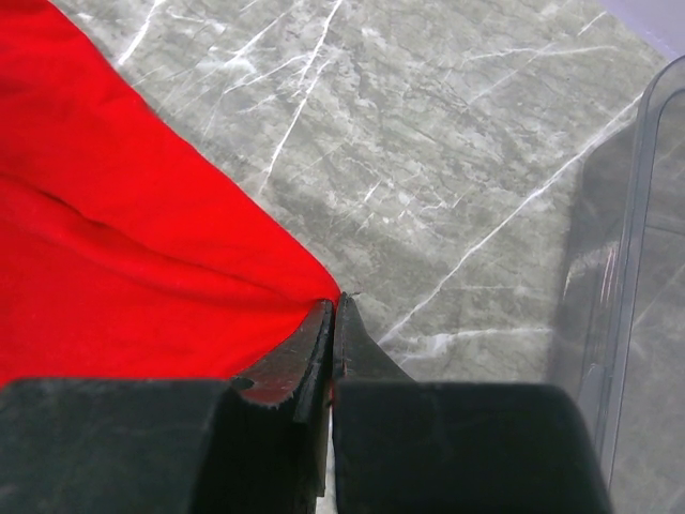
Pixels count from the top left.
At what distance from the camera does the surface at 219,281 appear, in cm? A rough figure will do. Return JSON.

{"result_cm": 24}

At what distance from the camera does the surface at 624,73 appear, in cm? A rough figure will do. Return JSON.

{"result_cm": 30}

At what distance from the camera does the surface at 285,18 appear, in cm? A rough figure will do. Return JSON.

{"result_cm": 27}

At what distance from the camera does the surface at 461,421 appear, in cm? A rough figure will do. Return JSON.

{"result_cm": 3}

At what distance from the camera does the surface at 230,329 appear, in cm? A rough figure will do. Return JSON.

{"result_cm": 24}

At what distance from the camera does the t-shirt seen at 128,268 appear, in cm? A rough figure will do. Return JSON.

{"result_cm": 23}

